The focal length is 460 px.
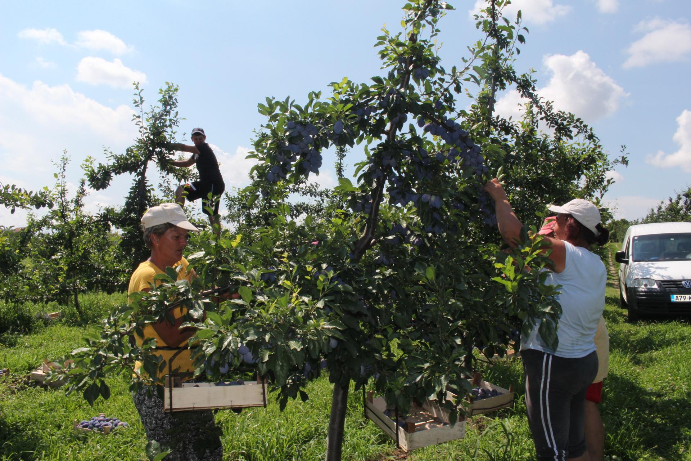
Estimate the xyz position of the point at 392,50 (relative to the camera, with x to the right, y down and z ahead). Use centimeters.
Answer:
(21, -82, 210)

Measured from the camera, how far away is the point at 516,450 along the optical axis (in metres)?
3.04

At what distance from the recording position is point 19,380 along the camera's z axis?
4461 millimetres

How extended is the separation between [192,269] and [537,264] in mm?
1461

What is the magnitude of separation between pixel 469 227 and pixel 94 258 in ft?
20.2

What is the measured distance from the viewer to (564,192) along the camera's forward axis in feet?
16.9

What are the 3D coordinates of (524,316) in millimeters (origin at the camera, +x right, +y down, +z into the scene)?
(639, 306, 1655)

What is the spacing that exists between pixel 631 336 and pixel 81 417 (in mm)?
6655

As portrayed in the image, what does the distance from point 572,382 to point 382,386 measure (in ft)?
3.17

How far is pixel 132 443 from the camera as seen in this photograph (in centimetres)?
317

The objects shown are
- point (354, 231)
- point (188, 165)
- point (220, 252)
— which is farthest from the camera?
point (188, 165)

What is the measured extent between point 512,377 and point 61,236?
6.91m

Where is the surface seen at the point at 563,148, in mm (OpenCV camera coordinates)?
(2549, -958, 5418)

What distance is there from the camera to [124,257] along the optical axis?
240 inches

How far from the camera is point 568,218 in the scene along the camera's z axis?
2193mm

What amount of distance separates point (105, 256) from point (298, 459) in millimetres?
5699

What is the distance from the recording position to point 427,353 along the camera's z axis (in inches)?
62.4

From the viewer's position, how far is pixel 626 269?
317 inches

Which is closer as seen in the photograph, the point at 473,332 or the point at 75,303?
the point at 473,332

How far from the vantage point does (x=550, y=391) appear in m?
2.04

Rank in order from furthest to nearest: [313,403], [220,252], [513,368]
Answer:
[513,368]
[313,403]
[220,252]

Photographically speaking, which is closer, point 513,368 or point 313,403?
point 313,403

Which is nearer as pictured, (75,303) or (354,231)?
(354,231)
